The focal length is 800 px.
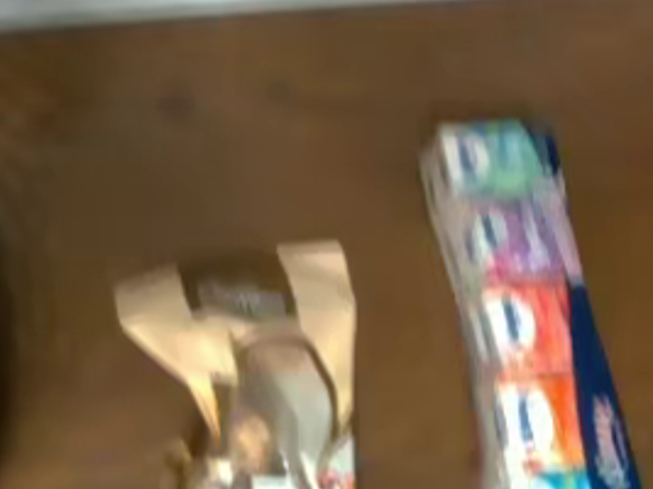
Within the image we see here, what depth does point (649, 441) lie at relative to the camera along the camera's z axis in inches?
20.28

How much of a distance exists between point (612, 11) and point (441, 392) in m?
0.330

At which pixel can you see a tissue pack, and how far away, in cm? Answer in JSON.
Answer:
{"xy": [539, 375], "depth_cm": 45.9}

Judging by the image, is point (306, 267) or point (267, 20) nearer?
point (306, 267)

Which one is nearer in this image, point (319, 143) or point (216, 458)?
point (216, 458)

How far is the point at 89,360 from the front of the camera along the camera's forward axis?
49.7cm

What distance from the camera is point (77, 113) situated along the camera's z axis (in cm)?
56.4

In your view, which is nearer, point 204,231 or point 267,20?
point 204,231

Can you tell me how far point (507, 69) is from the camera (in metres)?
0.610

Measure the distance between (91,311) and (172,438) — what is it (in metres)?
0.100

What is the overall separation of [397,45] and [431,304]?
0.204m

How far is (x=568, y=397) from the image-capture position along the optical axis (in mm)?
457

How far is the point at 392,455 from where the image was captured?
1.624 ft

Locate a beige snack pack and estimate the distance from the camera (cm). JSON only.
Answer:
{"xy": [258, 411], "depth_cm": 44.9}

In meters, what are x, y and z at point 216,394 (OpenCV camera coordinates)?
(-0.066, 0.089, 0.464)

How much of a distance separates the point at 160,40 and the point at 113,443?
30.2cm

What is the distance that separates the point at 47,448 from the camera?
47.3 cm

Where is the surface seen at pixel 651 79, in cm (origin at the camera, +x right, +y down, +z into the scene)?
(23.3, -12.0, 61.8)

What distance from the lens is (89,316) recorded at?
1.666ft
